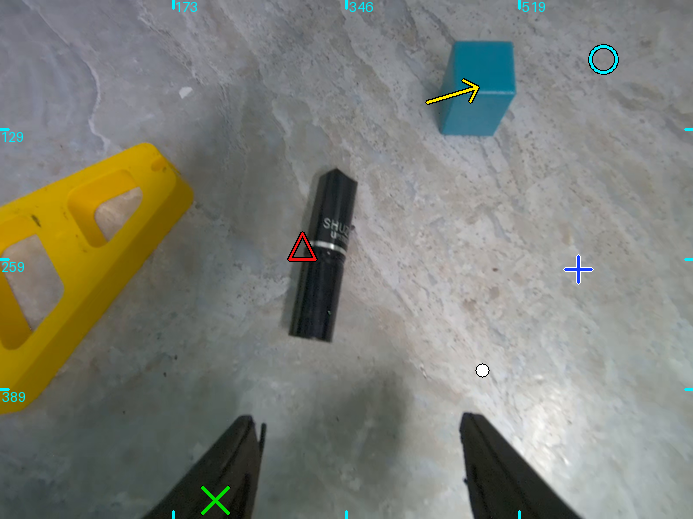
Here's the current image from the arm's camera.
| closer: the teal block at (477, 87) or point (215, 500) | point (215, 500) |
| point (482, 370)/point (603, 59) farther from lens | point (603, 59) |
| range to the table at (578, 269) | 14 cm |
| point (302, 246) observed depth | 15 cm |
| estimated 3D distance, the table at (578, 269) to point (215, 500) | 17 cm |
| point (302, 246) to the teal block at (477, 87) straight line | 11 cm |
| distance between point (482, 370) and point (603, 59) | 19 cm |
